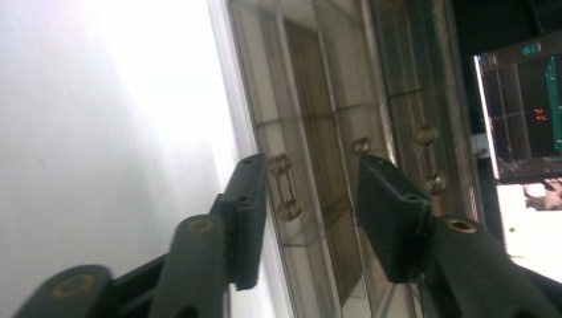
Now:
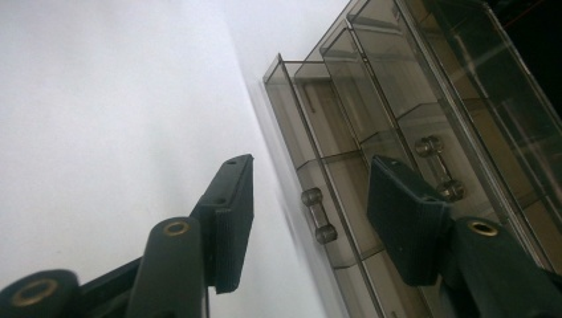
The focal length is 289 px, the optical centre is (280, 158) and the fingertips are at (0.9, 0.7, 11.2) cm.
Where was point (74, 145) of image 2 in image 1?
out of view
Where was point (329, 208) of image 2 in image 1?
[297, 180]
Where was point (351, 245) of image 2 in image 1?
[312, 223]
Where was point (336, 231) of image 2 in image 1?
[300, 207]
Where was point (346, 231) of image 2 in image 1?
[311, 207]
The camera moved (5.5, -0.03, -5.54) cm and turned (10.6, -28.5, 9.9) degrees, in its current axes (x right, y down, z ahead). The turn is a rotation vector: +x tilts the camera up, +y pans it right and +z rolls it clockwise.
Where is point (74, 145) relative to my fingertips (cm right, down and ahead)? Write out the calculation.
In image 1: out of view, so can't triangulate
Estimated depth ≈ 15.3 cm
Right of the camera = (x − centre x) × depth / focal length = (74 − 280) × 15.3 / 289 = -10.9 cm
Down from the camera = (y − centre y) × depth / focal length = (145 − 158) × 15.3 / 289 = -0.7 cm
From the fingertips = (right, down, depth) − fingertips = (-10.9, -0.7, 15.3) − (0.9, 0.7, 11.2) = (-11.8, -1.4, 4.1) cm
Would closing now pinch that exact spot? no
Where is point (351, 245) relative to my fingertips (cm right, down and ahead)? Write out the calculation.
In image 1: (312, 223)
Lens distortion: small
Corrected for the turn = (312, 223) rotated by (-10.6, 28.5, -9.9) degrees = (511, 282)
Parallax in x = 511 − 351 = 160 px
Pixels from centre = 511 − 280 = 231 px
Depth = (focal length × move right − pixels from centre × move ahead) / parallax = (289 × 5.5 − 231 × (-5.54)) / 160 = (1589.5 − (-1279.74)) / 160 = 2869.24 / 160 = 17.9 cm
Right of the camera = (x − centre x) × depth / focal length = (351 − 280) × 17.9 / 289 = 4.4 cm
Down from the camera = (y − centre y) × depth / focal length = (245 − 158) × 17.9 / 289 = 5.4 cm
From the fingertips = (right, down, depth) − fingertips = (4.4, 5.4, 17.9) − (0.9, 0.7, 11.2) = (3.5, 4.7, 6.7) cm
Would closing now pinch that exact spot? no
